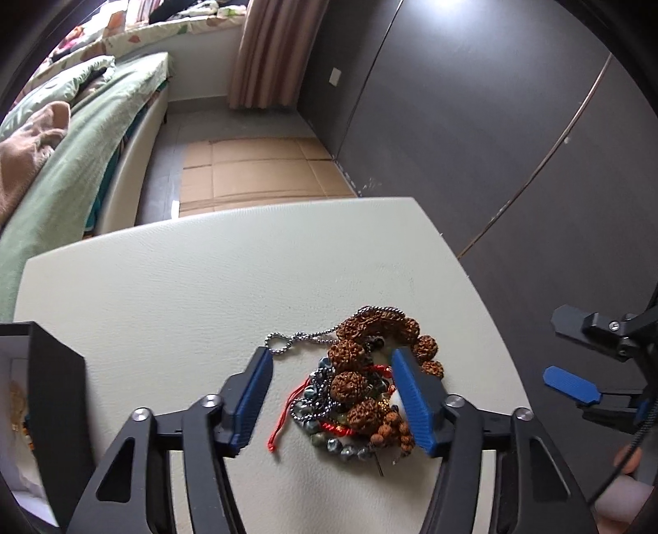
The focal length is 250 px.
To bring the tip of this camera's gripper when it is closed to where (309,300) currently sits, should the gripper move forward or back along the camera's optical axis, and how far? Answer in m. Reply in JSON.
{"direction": "forward", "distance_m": 0.044}

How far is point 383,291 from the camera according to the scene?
19.5cm

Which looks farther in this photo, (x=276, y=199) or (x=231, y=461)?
(x=276, y=199)

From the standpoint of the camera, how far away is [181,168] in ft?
2.712

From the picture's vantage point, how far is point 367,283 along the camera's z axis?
19.5cm

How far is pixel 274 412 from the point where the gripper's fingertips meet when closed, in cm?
5.0

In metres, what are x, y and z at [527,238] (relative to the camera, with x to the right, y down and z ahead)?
(0.426, -0.102, 0.421)

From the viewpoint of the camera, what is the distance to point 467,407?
0.069 metres

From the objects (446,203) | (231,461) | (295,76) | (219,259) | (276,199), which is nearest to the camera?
(231,461)

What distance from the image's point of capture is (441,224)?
646 mm

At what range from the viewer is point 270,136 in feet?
3.591

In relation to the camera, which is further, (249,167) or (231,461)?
(249,167)

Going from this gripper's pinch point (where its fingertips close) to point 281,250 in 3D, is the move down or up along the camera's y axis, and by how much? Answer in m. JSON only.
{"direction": "up", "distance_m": 0.062}

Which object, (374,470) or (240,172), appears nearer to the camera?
(374,470)

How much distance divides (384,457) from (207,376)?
0.119 meters

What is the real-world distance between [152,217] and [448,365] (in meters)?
0.902

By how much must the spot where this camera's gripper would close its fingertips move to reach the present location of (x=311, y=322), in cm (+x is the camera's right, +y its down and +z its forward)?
(-1.2, -1.1, 3.6)

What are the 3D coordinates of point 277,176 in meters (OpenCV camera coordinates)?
(-0.214, -0.435, 0.926)

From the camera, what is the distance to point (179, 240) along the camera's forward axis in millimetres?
169

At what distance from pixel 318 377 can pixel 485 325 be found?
0.166 metres

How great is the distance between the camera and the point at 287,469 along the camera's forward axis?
0.372 ft

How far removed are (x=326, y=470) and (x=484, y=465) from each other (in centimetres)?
12.9

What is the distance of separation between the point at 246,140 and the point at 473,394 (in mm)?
1273

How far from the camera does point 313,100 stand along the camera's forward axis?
3.707 ft

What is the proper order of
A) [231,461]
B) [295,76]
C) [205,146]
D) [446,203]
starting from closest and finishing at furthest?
[231,461] < [446,203] < [205,146] < [295,76]

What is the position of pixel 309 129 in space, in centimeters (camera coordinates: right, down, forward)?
(-12.0, -88.2, 123.3)

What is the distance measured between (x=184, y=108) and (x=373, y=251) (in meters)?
1.609
